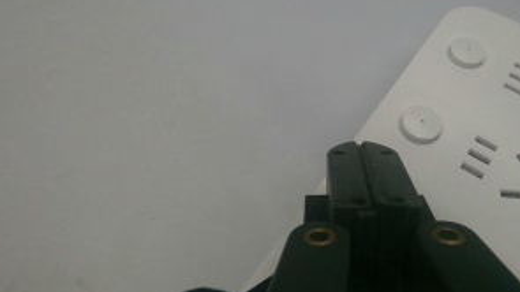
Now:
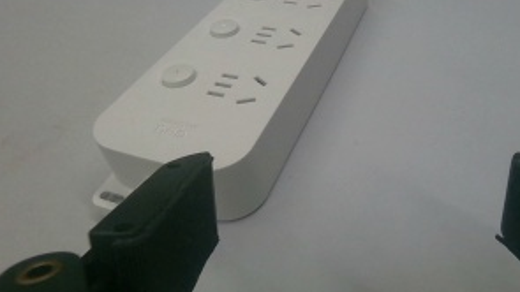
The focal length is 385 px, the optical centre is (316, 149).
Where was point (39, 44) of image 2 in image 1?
[83, 79]
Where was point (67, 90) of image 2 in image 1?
[106, 200]
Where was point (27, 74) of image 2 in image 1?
[57, 143]
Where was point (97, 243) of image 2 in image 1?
on the gripper
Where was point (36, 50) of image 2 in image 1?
[76, 90]
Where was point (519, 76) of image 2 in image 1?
out of view
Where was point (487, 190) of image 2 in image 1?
out of view
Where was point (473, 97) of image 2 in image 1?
out of view
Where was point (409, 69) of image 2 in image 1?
out of view
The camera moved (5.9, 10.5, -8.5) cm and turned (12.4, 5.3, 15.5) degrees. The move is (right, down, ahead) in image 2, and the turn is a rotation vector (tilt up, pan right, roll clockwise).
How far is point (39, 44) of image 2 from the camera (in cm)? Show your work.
Same point in image 1: (83, 79)
Lens distortion: small
Corrected for the turn = (83, 79) rotated by (-12.4, -5.3, -15.5) degrees = (31, 234)
Shift in y = 234 − 44 = 190 px
Pixels from centre = 234 − 149 = 85 px
Depth = (focal length × move down − pixels from centre × move ahead) ÷ shift = (385 × 10.5 − 85 × (-8.5)) ÷ 190 = (4042.5 − (-722.5)) ÷ 190 = 4765 ÷ 190 = 25.1 cm
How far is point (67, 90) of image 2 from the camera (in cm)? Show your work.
Same point in image 1: (106, 200)
Lens distortion: small
Corrected for the turn = (106, 200) rotated by (-12.4, -5.3, -15.5) degrees = (76, 362)
Shift in y = 362 − 90 = 272 px
Pixels from centre = 362 − 149 = 213 px
Depth = (focal length × move down − pixels from centre × move ahead) ÷ shift = (385 × 10.5 − 213 × (-8.5)) ÷ 272 = (4042.5 − (-1810.5)) ÷ 272 = 5853 ÷ 272 = 21.5 cm
